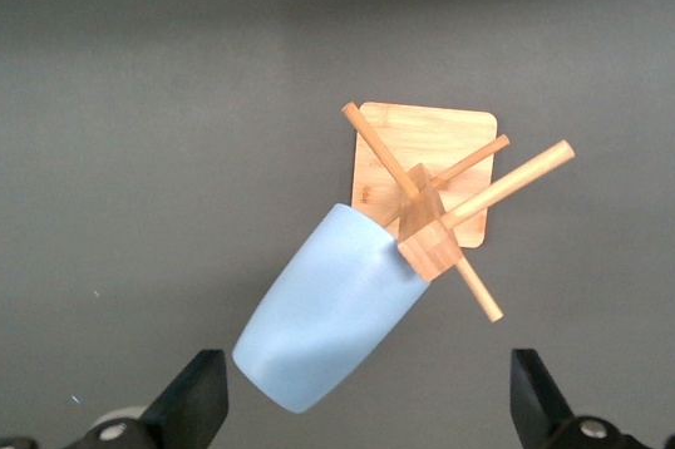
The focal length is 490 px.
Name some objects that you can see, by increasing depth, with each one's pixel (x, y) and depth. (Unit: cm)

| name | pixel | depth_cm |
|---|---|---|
| wooden mug rack | [427, 238] | 24.0 |
| light blue cup | [349, 285] | 26.4 |

